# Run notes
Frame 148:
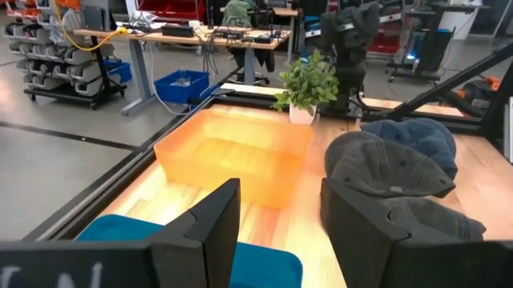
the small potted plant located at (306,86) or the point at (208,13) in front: The small potted plant located at (306,86).
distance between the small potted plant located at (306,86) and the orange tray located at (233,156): 23.7 centimeters.
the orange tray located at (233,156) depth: 55.3 centimeters.
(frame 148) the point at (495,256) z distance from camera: 3.5 centimeters.
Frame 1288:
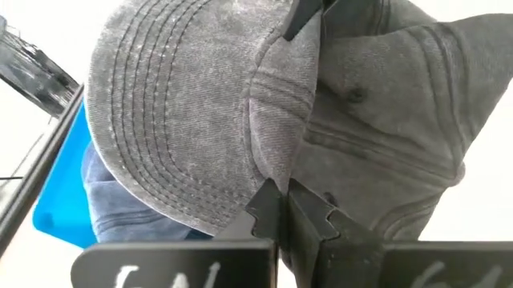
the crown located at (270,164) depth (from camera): 9.8 centimeters.
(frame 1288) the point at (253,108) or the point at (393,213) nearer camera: The point at (253,108).
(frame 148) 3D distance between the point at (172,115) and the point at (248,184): 246.9 centimeters.
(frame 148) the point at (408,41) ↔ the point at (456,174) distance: 383.2 centimeters.
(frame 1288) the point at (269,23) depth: 11.1 centimeters.
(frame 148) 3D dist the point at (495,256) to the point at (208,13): 505.8 centimeters.
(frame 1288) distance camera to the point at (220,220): 12.7 centimeters.
